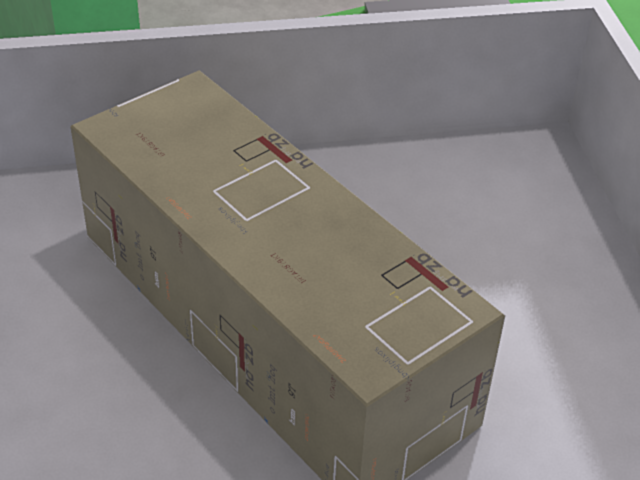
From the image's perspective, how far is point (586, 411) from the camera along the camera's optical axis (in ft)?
1.548

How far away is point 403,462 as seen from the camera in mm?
432

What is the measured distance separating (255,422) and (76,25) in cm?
120.7

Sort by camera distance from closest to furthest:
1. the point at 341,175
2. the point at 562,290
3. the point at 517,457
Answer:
the point at 517,457 < the point at 562,290 < the point at 341,175

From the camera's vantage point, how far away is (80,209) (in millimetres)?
553

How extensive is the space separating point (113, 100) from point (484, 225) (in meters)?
0.193

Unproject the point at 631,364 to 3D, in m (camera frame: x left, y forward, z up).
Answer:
(-0.136, 0.491, -0.054)

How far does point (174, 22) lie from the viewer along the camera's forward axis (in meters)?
2.288

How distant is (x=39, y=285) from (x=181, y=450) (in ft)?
0.379

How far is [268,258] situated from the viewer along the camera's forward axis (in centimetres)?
43.4

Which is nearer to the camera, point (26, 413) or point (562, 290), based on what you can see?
point (26, 413)

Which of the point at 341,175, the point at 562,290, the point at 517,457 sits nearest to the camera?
the point at 517,457

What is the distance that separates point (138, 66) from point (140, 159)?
0.086m

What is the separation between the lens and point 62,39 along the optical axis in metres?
0.532

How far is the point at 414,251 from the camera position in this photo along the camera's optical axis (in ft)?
1.442

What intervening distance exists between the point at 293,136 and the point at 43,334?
173 mm

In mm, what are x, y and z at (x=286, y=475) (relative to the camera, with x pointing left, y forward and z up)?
(13, 444, -93)

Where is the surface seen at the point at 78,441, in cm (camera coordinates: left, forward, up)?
(9.7, 45.3, -8.1)

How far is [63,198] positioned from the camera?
0.558m

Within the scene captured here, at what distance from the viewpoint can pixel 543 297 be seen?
51.9cm

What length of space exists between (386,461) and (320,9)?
199.8cm

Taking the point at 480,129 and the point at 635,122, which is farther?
the point at 480,129

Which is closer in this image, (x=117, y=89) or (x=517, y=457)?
(x=517, y=457)
